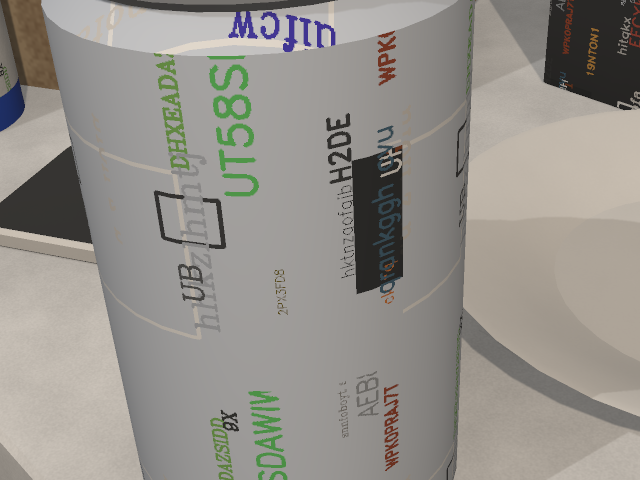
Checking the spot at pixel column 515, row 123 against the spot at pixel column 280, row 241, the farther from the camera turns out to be the spot at pixel column 515, row 123.
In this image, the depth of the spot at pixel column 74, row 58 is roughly 6.4 inches.
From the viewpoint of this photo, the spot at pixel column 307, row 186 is 6.3 inches away.
